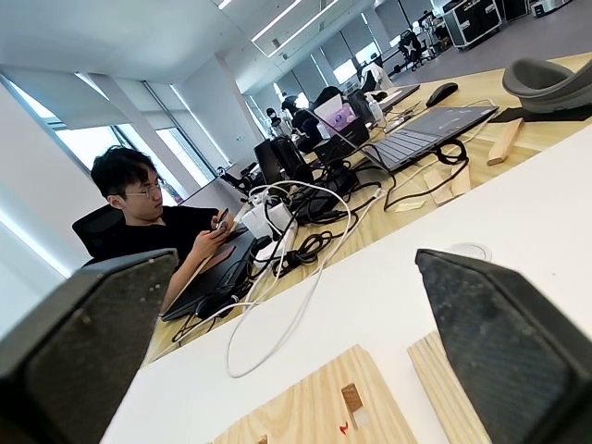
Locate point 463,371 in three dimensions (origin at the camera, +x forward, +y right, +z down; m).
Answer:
(0.071, 0.043, 0.034)

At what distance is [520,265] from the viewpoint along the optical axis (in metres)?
0.252

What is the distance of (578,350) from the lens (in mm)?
45

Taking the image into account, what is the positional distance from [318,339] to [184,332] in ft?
1.268

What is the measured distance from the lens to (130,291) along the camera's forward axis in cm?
7.1

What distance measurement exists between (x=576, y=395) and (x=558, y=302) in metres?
0.224

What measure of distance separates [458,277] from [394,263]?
299 mm

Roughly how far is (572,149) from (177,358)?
0.656 m

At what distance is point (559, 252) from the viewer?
0.238m

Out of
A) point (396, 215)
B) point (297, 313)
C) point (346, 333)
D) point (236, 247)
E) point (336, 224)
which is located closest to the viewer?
point (346, 333)

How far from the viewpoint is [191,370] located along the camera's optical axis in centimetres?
44.4

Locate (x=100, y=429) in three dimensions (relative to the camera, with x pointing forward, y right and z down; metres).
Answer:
(0.061, -0.042, 0.042)

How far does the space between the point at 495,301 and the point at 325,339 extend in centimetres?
28.2

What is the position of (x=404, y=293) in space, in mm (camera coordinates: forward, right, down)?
(306, 119, 60)

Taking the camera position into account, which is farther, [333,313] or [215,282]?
[215,282]

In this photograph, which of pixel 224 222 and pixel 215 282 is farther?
pixel 224 222

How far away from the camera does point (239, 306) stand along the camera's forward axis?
55.9 cm

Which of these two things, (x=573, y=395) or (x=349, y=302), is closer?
(x=573, y=395)

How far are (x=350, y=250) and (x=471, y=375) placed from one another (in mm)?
412

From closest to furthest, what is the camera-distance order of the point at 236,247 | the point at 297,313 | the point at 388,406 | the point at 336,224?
1. the point at 388,406
2. the point at 297,313
3. the point at 336,224
4. the point at 236,247

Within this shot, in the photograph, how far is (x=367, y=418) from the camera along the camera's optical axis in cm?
19.6

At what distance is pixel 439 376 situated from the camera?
194 millimetres

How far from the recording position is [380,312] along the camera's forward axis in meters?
0.305
